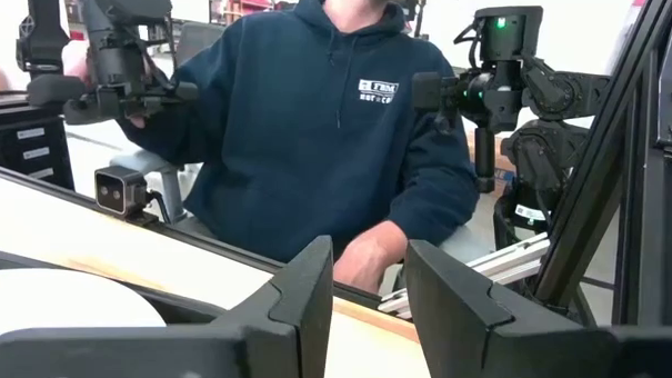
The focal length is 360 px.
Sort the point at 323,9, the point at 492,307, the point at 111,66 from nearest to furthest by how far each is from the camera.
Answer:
the point at 492,307
the point at 111,66
the point at 323,9

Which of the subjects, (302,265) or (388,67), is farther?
(388,67)

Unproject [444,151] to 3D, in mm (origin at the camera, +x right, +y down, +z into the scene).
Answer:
(208, -71, 686)

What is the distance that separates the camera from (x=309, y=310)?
0.065m

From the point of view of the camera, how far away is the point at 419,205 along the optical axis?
0.642 m

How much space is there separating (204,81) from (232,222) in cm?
26.7

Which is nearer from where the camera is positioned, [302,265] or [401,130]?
[302,265]

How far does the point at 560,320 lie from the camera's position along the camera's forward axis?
6.0cm

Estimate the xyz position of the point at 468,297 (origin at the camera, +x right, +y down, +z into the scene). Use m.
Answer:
(0.025, 0.020, 0.067)

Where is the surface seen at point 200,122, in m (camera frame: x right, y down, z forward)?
(-0.252, -0.123, 0.669)

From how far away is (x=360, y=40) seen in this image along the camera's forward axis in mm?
617

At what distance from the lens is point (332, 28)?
0.616 m

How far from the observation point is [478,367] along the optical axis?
6.2 centimetres

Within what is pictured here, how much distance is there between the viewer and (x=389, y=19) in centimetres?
63.0

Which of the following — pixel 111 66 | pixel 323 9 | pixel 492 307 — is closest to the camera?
pixel 492 307

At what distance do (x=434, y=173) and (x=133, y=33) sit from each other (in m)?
0.515

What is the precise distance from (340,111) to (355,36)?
0.131m

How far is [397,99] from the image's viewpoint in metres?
0.637

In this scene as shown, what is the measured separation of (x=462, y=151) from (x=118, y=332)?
72.1 centimetres

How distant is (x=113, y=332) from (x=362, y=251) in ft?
1.826

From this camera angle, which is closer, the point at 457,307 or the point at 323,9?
the point at 457,307

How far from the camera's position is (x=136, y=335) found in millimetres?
35
